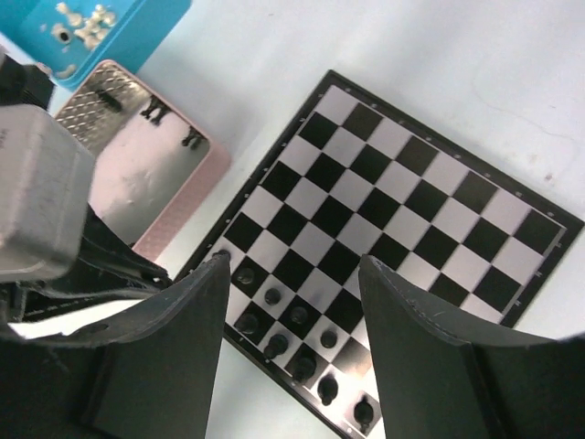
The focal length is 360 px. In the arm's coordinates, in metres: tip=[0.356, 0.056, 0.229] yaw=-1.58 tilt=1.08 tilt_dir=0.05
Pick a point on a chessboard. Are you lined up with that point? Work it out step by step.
Chessboard: at (356, 180)
Going straight down, the gripper lands at: (323, 278)
Offset right in the image ~ 0.034 m
Offset up in the image ~ 0.091 m
Image right, in the arm's axes = (cos(yaw), sin(yaw)) = (cos(-1.58), sin(-1.58)) = (-0.009, -1.000)
Image up, in the arm's axes = (-sin(yaw), cos(yaw)) = (1.000, -0.009)
Move = offset right * image right + offset up * image up = 0.034 * (-0.009, -1.000) + 0.091 * (1.000, -0.009) = (0.091, -0.035) m
Goal = tip + move = (0.356, 0.056) + (0.091, -0.035) = (0.447, 0.021) m
Distance to move = sqrt(0.091**2 + (-0.035)**2) = 0.097 m
Lined up (within 0.02 m)? 0.097 >= 0.02, so no
